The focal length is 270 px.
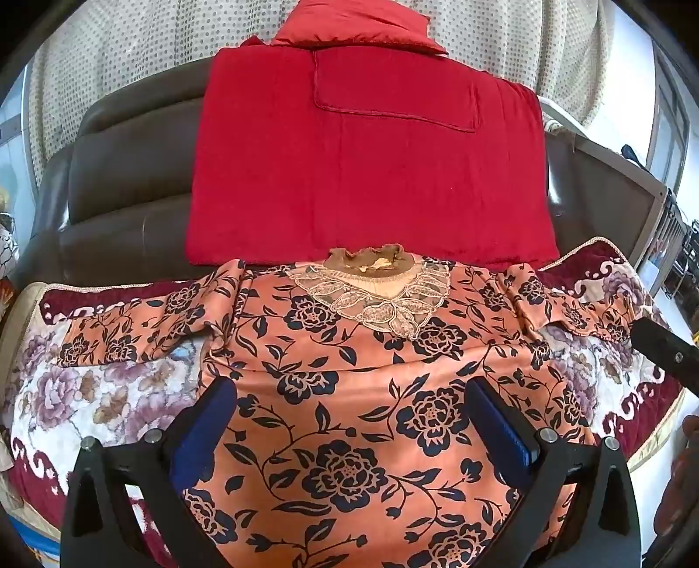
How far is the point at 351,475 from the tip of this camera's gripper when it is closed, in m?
0.129

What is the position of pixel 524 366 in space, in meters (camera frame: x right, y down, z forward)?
(0.239, 0.089, 0.304)

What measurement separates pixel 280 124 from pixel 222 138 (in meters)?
0.109

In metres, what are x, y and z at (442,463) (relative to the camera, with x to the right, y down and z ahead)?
(0.086, 0.150, 0.205)

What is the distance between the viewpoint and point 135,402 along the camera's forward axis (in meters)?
0.209

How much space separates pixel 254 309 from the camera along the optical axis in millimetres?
339

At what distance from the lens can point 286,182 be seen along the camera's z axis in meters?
0.423

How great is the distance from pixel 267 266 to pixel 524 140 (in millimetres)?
680

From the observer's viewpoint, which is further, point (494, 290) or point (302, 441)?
point (494, 290)

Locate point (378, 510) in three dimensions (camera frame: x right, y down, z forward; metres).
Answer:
(0.025, 0.174, 0.173)

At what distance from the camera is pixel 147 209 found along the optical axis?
37.3cm

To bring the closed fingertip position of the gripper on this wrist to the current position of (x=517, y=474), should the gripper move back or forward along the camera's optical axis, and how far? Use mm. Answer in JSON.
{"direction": "back", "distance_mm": 69}

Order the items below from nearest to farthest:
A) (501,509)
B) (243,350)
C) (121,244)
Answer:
(501,509), (243,350), (121,244)

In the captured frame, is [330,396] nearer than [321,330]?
Yes

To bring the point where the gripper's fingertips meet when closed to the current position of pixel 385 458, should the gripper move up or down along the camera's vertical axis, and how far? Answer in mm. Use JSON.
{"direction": "down", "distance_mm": 104}

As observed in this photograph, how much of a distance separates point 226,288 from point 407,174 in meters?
0.365

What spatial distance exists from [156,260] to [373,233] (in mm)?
396

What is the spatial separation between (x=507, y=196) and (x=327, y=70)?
1.534ft

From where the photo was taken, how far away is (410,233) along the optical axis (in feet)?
1.534

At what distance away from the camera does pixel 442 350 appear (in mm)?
305

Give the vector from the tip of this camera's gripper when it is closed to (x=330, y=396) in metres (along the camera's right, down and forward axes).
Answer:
(-0.018, 0.055, 0.114)

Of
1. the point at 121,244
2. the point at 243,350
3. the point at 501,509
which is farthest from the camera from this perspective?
the point at 121,244

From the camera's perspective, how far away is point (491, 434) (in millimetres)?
84

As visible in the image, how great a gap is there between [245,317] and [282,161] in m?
0.279

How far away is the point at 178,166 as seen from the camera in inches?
14.91

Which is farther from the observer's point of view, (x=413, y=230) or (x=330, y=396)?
(x=413, y=230)

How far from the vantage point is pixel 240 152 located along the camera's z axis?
39.5cm
